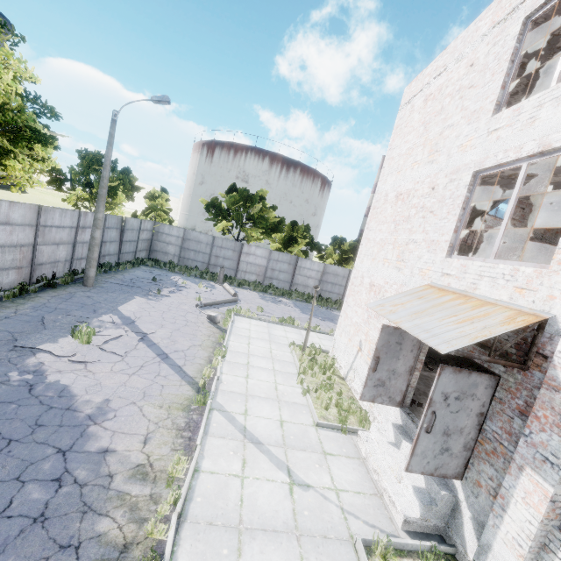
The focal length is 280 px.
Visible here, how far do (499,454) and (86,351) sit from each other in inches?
413

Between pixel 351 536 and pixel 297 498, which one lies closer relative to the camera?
pixel 351 536

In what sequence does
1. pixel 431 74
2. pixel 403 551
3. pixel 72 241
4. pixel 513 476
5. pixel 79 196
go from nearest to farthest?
pixel 513 476 → pixel 403 551 → pixel 431 74 → pixel 72 241 → pixel 79 196

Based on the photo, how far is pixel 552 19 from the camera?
21.9ft

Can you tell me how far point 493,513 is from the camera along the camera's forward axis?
4.47 meters

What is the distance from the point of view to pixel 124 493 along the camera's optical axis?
479cm

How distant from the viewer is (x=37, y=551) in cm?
375

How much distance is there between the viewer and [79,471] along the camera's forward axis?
4969 mm

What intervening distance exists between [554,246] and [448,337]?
46.3 ft

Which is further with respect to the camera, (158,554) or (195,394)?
(195,394)

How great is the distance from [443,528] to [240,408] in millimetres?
5065

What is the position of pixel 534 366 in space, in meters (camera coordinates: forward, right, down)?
(4.57, 4.14, 1.41)

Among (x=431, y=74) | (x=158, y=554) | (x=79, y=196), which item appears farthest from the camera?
(x=79, y=196)

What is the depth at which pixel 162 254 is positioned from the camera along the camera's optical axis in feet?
91.1

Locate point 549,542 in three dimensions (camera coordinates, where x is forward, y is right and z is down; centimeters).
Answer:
(388, 371, 362)

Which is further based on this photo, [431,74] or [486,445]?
[431,74]

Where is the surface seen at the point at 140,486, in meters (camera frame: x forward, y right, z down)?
(4.98, -2.48, 3.65)

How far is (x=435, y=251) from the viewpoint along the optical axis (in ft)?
25.2

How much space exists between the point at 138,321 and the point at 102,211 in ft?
21.4

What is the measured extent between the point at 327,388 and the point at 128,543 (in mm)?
6890

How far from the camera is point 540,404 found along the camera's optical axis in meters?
4.18

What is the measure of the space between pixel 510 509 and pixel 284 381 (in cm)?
667

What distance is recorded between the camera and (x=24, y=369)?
23.7 ft
